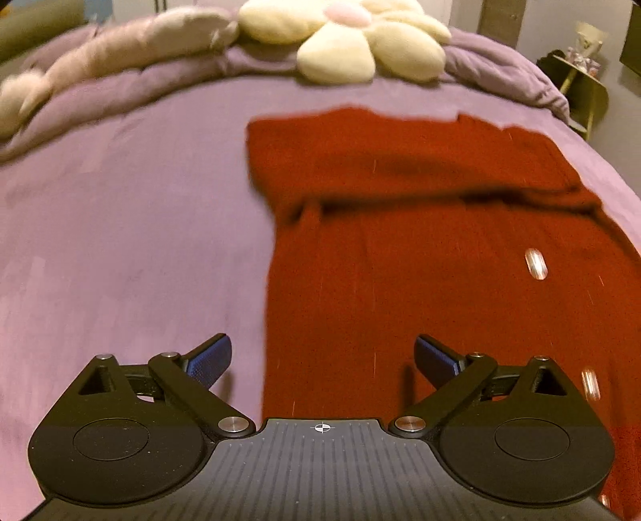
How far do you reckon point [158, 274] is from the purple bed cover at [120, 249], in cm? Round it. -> 6 centimeters
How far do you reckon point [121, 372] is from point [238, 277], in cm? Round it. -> 14 centimeters
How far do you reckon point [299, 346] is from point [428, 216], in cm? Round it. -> 15 centimeters
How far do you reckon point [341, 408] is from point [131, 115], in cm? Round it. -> 59 centimeters
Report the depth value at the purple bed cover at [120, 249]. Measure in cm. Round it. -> 23 centimeters
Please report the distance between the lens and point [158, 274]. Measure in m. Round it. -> 0.21 meters
